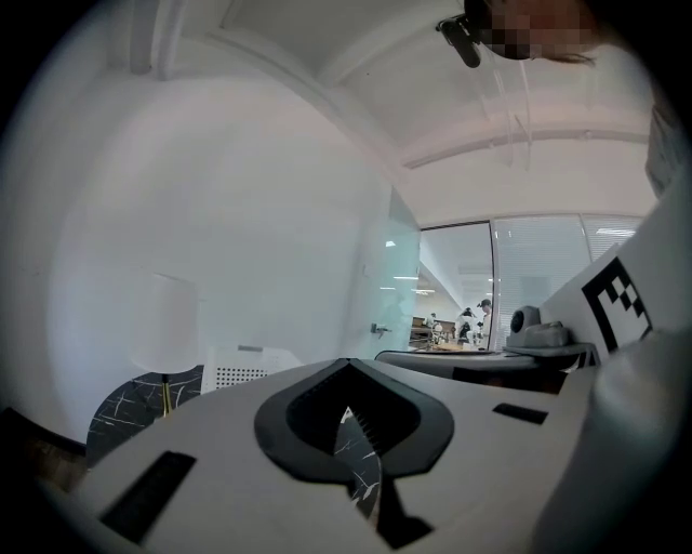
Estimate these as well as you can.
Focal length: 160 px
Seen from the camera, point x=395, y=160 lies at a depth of 2.07 metres.
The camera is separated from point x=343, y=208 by 1.17 metres.
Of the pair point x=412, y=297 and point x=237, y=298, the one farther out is point x=412, y=297.
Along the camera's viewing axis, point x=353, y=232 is 1.26 metres out.
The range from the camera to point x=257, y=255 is 0.76 metres.
